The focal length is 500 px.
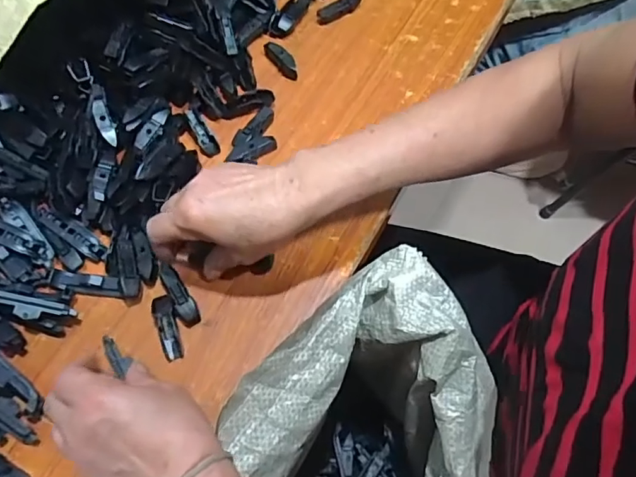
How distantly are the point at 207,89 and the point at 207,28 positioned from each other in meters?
0.072

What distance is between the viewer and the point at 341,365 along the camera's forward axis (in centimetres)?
40.7

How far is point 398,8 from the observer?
552mm

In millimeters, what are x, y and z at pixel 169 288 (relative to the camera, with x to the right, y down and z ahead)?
(-126, 42, 420)

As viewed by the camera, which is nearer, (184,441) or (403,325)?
(184,441)

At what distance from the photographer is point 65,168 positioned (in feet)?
1.444

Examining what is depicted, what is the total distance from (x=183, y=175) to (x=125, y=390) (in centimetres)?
20.6

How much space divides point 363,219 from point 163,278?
18.3cm

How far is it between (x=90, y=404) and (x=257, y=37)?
1.336 ft

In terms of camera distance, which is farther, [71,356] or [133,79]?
[133,79]

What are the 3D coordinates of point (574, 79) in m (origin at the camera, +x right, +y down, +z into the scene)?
(0.174, -0.108, 0.337)

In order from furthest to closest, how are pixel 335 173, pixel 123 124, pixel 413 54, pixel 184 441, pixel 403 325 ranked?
pixel 413 54 > pixel 123 124 > pixel 403 325 > pixel 335 173 > pixel 184 441

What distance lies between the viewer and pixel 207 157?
487mm

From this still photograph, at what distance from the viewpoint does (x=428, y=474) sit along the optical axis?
18.11 inches

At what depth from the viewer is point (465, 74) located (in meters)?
0.518

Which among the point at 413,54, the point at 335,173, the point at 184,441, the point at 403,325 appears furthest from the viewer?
the point at 413,54

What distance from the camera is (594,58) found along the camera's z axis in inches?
12.89

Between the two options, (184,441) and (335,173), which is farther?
(335,173)

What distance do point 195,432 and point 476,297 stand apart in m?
0.332

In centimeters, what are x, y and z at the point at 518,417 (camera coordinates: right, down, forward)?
(12.8, 11.4, 31.7)

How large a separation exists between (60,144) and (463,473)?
0.453 metres

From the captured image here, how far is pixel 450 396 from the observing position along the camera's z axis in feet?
1.331

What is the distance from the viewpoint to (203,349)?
408 millimetres
